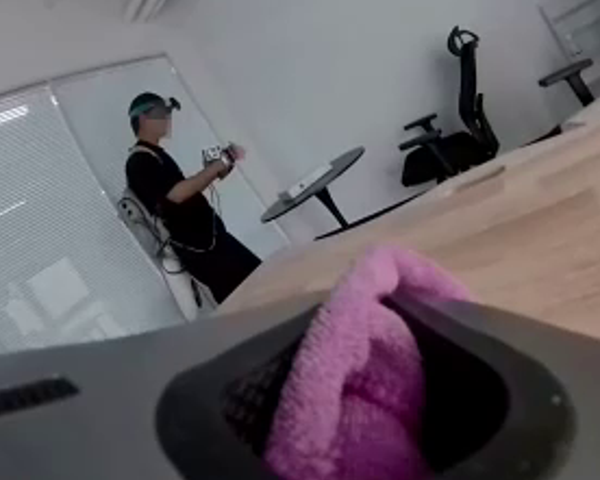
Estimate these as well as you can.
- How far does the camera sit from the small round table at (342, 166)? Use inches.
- Approximately 68.8 inches
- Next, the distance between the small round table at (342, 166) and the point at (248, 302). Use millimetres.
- Approximately 1150 millimetres
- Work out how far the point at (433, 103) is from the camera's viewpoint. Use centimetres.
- Approximately 186.2 centimetres
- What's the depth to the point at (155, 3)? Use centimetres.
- Approximately 223.2 centimetres
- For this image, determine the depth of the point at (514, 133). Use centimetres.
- Approximately 169.6 centimetres
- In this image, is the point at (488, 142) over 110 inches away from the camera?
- No
